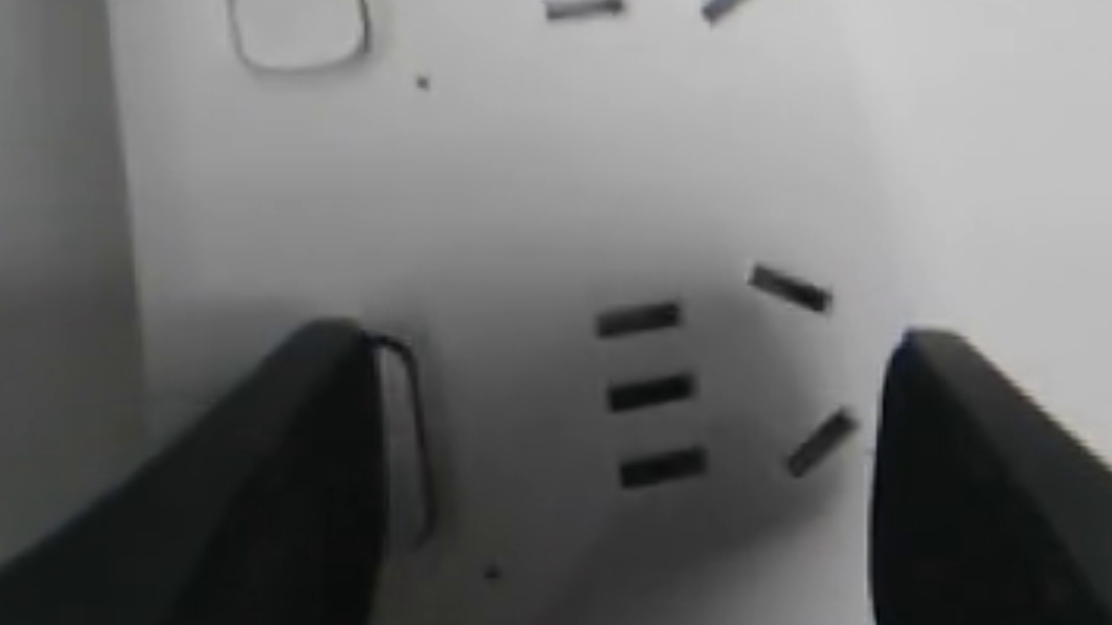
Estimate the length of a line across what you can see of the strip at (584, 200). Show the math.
Actual span ≈ 6.9 cm
Endpoints: (136, 249), (920, 165)
Span in pixels = √((920 − 136)² + (249 − 165)²) = 788 px
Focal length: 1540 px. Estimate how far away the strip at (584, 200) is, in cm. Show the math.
Distance = focal length × actual span / span in pixels = 1540 × 6.9 / 788 = 13.5 cm
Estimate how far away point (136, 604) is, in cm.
7.6
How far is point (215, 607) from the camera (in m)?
0.077
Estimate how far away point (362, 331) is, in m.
0.118
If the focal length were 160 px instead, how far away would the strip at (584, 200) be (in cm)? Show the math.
Distance = focal length × actual span / span in pixels = 160 × 6.9 / 788 = 1.4 cm
